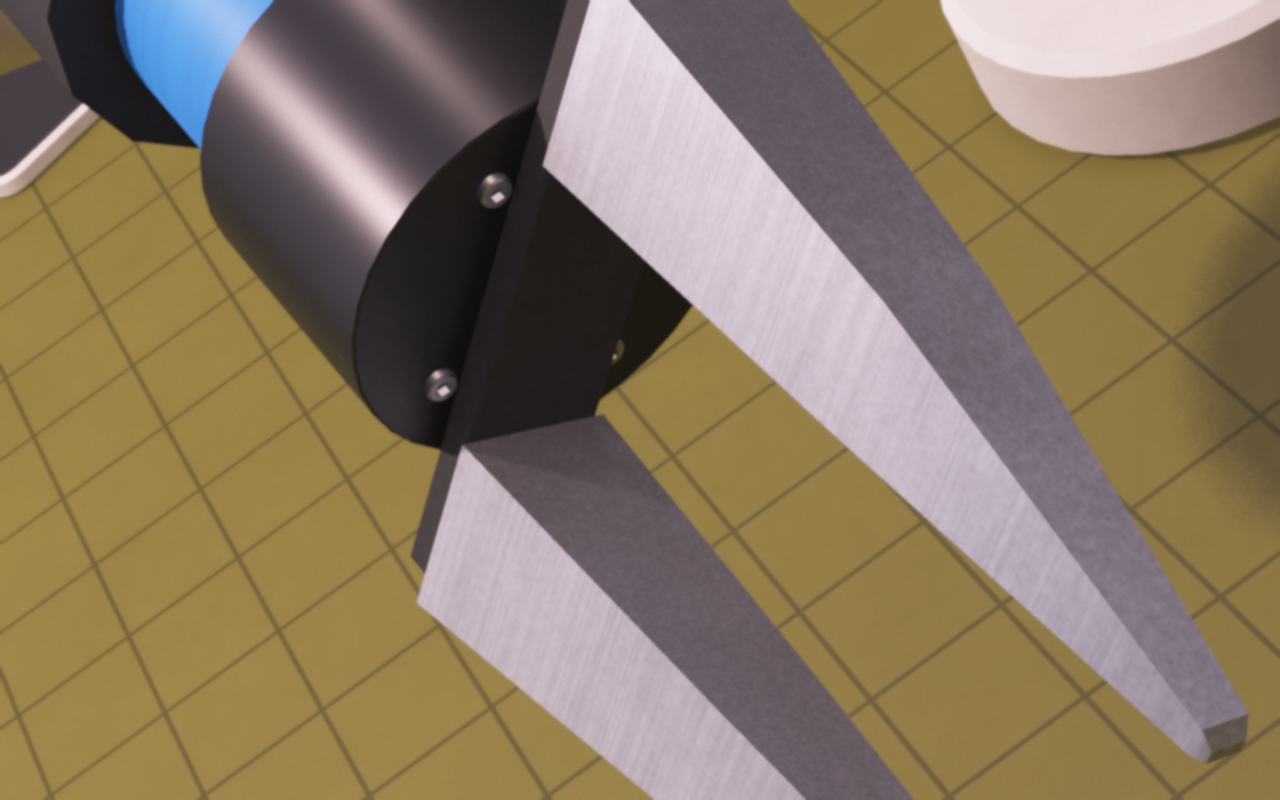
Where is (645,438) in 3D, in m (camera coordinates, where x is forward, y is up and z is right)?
(0.733, -0.010, 0.001)

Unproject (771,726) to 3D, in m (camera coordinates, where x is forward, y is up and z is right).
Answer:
(0.385, -0.044, 0.018)

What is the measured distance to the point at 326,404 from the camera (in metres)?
0.803

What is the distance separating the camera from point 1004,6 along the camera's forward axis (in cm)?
72.8

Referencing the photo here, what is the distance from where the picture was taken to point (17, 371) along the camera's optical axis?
2.902ft

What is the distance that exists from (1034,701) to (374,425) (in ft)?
0.778

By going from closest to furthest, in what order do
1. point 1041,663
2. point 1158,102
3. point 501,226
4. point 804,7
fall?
point 501,226
point 1041,663
point 1158,102
point 804,7

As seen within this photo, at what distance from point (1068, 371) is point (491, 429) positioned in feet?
0.957

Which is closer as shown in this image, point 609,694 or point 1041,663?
point 609,694

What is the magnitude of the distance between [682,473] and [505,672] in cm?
30.0

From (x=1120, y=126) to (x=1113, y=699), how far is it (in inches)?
6.55

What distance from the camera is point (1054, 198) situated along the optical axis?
72.5 cm

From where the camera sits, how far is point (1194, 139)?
2.321 feet

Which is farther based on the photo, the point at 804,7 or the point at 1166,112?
the point at 804,7

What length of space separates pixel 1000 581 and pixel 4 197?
2.215 ft

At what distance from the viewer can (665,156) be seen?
36.9 centimetres

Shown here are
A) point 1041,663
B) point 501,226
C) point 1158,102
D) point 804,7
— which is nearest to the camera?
point 501,226

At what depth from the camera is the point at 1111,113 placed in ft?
2.325

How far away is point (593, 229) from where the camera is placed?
40.3 centimetres

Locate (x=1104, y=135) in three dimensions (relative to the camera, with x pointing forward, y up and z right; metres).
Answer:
(0.716, 0.066, 0.115)

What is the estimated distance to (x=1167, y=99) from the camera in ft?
2.294
